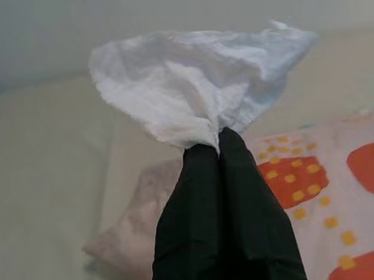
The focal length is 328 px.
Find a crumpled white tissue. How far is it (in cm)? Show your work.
Position in the image: (193, 85)
Endpoints: (101, 97), (286, 81)
Size in the image = √((286 - 101)² + (97 - 81)²) = 186 px
Actual size ≈ 6.7 cm
Distance = focal length · actual size / size in the image = 328 · 6.7 / 186 = 11.8 cm
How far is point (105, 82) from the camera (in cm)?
12.1
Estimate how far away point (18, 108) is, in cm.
84.1
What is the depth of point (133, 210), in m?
0.364
